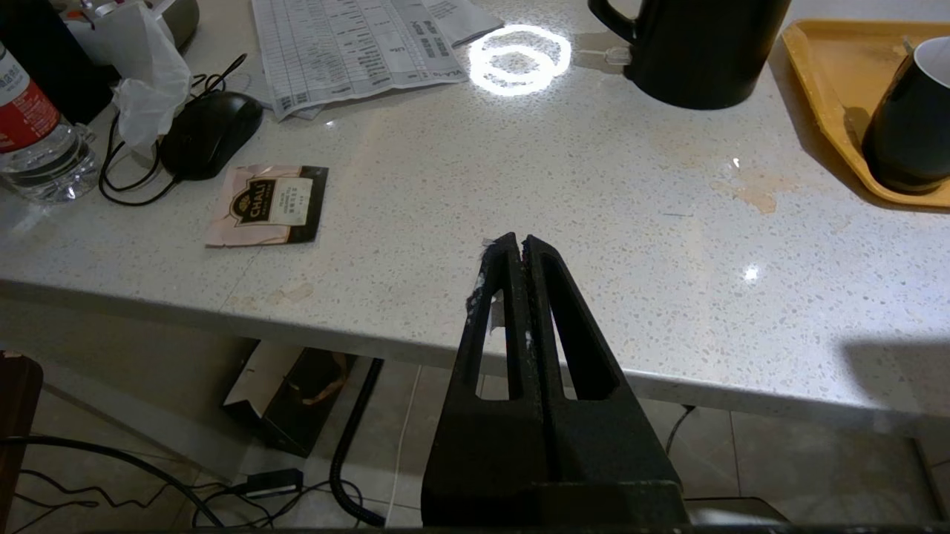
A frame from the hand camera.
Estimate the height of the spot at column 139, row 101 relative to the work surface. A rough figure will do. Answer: Its height is 5 cm.
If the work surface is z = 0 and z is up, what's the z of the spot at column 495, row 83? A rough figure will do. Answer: It's 0 cm up.
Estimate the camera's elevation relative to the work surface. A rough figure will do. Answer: The camera is at 30 cm.
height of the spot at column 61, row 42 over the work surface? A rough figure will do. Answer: It's 7 cm up.
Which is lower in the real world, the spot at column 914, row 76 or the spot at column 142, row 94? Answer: It's the spot at column 142, row 94.
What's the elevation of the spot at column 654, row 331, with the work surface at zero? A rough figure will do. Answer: It's 0 cm up.
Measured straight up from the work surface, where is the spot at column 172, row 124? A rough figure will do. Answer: It's 3 cm up.
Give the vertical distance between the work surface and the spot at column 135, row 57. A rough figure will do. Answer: It's 5 cm up.
